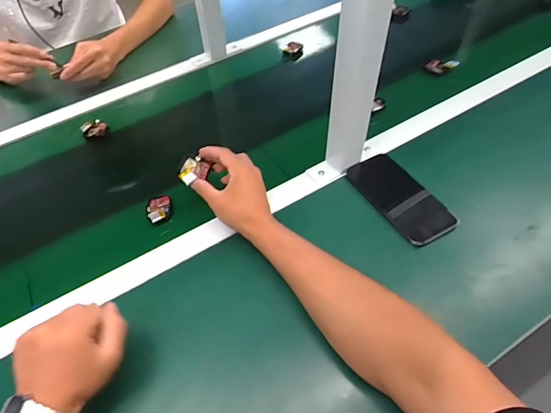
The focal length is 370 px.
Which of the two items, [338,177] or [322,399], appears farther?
[338,177]

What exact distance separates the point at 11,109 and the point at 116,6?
47.9 centimetres

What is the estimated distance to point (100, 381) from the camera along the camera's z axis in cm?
33.7

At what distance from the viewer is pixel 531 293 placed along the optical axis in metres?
0.46

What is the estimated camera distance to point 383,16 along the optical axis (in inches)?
16.11

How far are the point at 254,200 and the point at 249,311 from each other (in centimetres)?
14.2

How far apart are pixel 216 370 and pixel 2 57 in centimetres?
70.5

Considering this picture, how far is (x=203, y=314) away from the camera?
0.48m

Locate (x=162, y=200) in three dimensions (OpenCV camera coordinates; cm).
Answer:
(-17.5, -0.9, 55.8)

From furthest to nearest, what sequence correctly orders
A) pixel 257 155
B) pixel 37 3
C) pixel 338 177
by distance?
pixel 37 3, pixel 257 155, pixel 338 177

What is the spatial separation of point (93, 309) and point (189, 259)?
0.16 m

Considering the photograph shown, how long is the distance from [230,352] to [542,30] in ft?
3.22

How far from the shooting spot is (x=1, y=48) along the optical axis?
66.8 centimetres

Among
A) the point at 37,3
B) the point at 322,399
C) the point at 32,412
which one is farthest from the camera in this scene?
the point at 37,3

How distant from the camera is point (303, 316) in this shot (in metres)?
0.44

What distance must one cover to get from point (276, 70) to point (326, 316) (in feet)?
1.98

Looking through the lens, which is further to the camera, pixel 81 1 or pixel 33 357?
pixel 81 1

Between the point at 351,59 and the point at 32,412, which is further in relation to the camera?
the point at 351,59

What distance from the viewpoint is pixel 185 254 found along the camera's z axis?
50.5cm

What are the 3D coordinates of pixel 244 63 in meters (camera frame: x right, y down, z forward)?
(-0.072, -0.332, 0.855)

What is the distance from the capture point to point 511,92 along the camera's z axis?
3.425 feet

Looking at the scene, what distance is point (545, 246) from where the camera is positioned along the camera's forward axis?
0.48 m

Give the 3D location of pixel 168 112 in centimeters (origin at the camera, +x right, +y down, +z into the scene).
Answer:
(-29.4, -25.6, 99.2)
